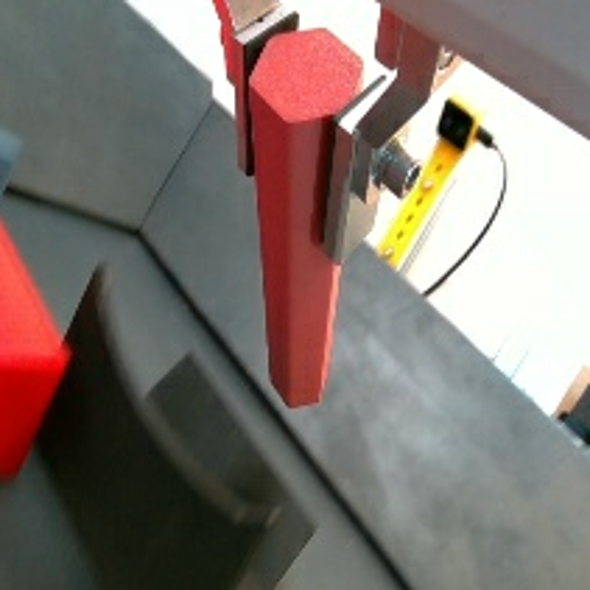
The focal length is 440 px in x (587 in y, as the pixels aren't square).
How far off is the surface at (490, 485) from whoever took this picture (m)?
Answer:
About 0.393m.
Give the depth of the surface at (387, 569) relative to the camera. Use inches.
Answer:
About 14.1in.
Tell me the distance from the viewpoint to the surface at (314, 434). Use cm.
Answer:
About 39.5cm.
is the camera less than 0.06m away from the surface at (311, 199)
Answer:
Nope.
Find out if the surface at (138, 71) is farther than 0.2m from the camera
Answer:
Yep.
